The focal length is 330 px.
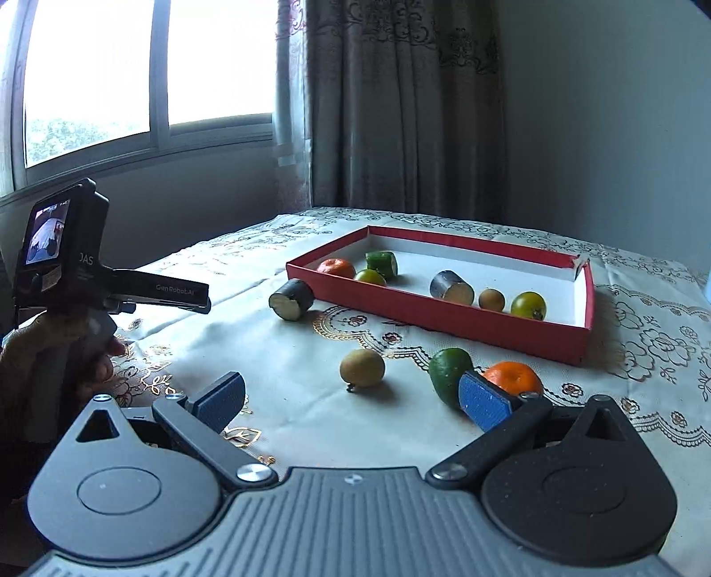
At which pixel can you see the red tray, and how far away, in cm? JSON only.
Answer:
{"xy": [445, 311], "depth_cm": 27.3}

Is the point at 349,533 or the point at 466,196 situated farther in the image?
the point at 466,196

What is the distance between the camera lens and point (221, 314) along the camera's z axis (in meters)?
0.34

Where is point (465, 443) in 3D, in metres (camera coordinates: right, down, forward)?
(0.067, 0.087, 0.175)

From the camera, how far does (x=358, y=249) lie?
47.9cm

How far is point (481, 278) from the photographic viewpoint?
14.96 inches

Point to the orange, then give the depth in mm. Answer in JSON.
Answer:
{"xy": [516, 377], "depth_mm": 175}

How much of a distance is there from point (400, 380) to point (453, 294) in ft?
0.35

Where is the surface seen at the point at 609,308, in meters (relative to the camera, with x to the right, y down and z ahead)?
(0.297, 0.014, 0.301)

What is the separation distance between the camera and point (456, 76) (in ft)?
3.29

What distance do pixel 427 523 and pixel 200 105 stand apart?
110.3 centimetres

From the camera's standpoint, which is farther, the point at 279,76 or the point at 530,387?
the point at 279,76

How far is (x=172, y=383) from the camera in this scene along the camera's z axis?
22.0cm

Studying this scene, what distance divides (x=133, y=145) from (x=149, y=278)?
857mm

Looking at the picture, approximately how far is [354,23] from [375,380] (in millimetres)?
939

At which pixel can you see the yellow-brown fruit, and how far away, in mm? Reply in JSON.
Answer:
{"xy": [362, 366], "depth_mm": 219}

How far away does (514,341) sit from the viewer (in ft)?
0.81

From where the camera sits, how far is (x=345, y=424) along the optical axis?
0.644ft

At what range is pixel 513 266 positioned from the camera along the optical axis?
0.40 m

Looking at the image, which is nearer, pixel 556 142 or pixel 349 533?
pixel 349 533
